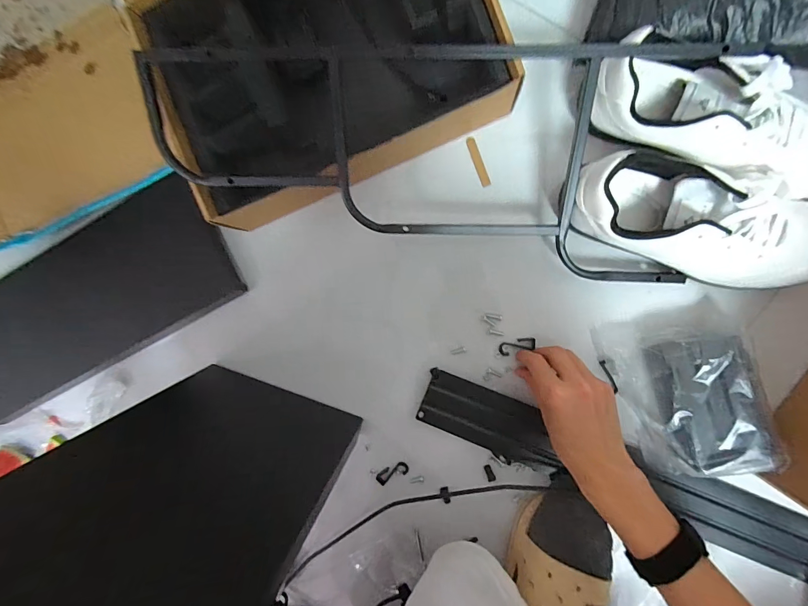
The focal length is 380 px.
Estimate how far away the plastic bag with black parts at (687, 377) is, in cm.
39.9
